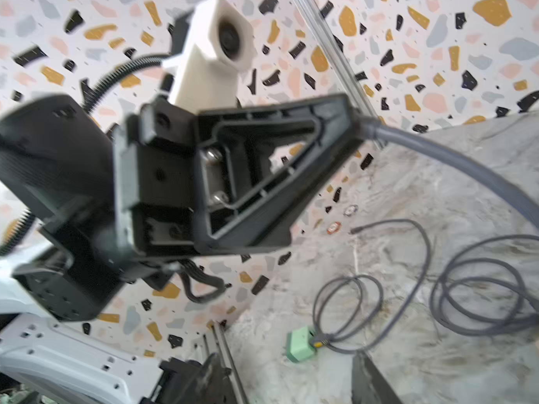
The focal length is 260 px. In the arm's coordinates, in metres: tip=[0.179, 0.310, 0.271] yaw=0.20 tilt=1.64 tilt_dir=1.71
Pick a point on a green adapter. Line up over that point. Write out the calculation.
Green adapter: pixel (299, 344)
Spot straight below the gripper: below the image
Offset right in the image ≈ -0.138 m
Offset up in the image ≈ 0.249 m
Image right, in the arm's axes = (cos(yaw), sin(yaw)) = (cos(0.20), sin(0.20)) = (0.980, 0.199)
Image up, in the arm's axes = (-sin(yaw), cos(yaw)) = (-0.199, 0.980)
Move = offset right × image right + offset up × image up = -0.138 × (0.980, 0.199) + 0.249 × (-0.199, 0.980) = (-0.185, 0.217) m
New position = tip + move = (0.179, 0.310) + (-0.185, 0.217) = (-0.006, 0.527) m
Distance to move = √((-0.185)² + 0.217²) = 0.285 m
Already lined up (within 0.02 m)? 0.285 ≥ 0.02, so no
